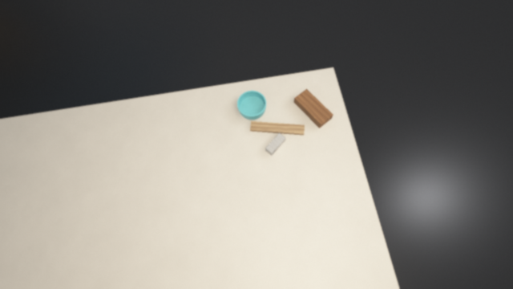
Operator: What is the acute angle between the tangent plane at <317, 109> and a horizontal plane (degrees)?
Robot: 0°.
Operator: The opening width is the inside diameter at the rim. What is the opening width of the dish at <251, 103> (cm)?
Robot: 6 centimeters.
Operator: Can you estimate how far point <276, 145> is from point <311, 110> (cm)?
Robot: 12 centimeters.
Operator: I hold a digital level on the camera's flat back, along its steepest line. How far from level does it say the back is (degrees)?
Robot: 22°.
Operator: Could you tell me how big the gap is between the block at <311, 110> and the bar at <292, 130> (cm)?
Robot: 2 centimeters.
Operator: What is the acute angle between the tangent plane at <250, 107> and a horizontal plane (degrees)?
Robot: 0°.
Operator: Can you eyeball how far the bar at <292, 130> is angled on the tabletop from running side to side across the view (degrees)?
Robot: 6°.
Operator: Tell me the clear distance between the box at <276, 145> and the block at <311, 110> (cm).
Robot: 8 centimeters.
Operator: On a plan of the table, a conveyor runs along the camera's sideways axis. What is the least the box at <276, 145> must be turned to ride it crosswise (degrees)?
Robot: 46°.
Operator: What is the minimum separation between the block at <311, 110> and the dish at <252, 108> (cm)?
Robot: 7 centimeters.
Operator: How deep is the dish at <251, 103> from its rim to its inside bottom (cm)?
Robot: 2 centimeters.
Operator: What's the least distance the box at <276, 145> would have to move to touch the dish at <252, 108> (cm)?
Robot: 6 centimeters.
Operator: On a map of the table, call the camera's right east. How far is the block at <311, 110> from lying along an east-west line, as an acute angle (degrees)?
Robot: 51°.
